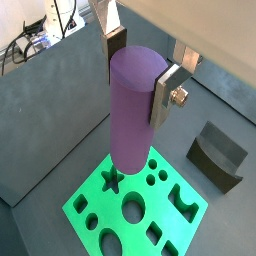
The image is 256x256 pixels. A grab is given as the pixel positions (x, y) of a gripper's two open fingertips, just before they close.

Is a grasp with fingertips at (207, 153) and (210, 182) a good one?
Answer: Yes

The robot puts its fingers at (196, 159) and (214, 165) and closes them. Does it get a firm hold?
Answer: No

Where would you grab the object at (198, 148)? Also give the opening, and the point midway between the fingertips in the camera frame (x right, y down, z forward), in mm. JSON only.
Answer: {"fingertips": [[212, 155], [215, 188]], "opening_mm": 70, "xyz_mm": [231, 82, 404]}

